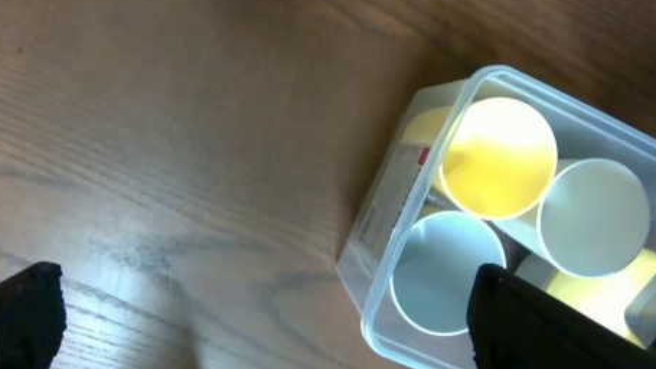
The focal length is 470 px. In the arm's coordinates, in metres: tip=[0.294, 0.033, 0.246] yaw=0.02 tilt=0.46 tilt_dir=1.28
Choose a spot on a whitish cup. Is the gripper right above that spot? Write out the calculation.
Whitish cup: at (453, 244)
Going straight down, the gripper lands at: (208, 160)
Offset right in the image ≈ 0.157 m
Offset up in the image ≈ -0.049 m
Image right, in the arm's axes = (cos(yaw), sin(yaw)) = (cos(0.02), sin(0.02)) = (1.000, 0.020)
Image up, in the arm's axes = (-sin(yaw), cos(yaw)) = (-0.020, 1.000)
Move = offset right × image right + offset up × image up = 0.157 × (1.000, 0.020) + (-0.049) × (-0.020, 1.000) = (0.158, -0.046) m
Goal = tip + move = (0.294, 0.033) + (0.158, -0.046) = (0.452, -0.013) m
Length of the move = √(0.158² + (-0.046)²) = 0.165 m
Lined up (within 0.02 m)? 0.165 ≥ 0.02, so no
